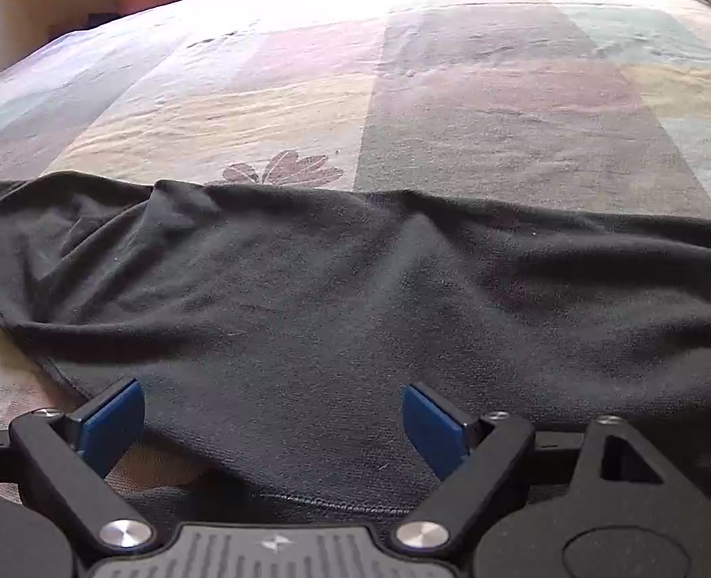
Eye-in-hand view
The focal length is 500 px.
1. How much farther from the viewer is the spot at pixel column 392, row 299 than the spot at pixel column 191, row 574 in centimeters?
19.1
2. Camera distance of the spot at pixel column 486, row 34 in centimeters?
51.2
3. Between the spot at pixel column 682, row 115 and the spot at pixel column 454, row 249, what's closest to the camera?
spot at pixel column 454, row 249
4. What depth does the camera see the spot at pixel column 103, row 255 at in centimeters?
31.2
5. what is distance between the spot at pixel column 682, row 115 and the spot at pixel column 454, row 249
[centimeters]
26.5
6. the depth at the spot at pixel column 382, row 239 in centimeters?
27.4
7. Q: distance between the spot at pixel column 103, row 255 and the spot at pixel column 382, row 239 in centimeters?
18.9
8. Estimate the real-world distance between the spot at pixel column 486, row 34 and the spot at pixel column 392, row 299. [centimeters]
42.5
